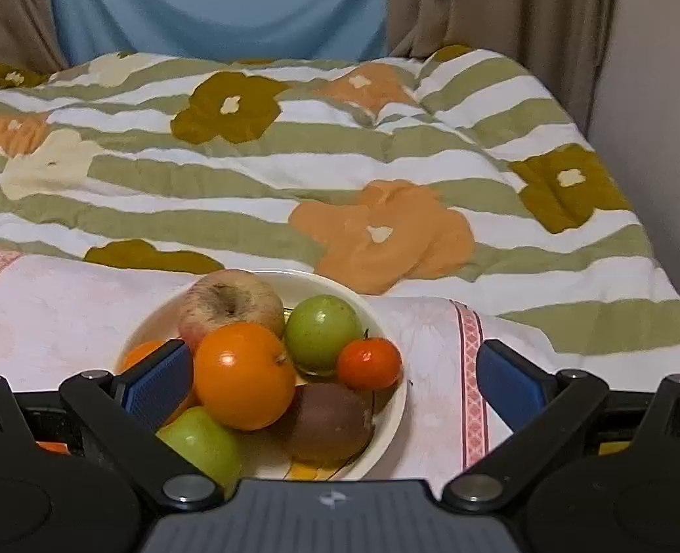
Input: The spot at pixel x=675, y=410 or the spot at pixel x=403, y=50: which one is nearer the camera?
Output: the spot at pixel x=675, y=410
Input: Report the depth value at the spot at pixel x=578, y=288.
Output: 0.603 m
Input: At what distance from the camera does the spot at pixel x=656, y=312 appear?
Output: 0.550 m
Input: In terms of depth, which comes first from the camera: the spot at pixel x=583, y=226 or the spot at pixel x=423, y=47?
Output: the spot at pixel x=583, y=226
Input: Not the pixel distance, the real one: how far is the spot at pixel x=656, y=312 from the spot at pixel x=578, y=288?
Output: 0.117 m
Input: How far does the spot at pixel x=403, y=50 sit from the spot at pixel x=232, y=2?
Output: 0.569 m
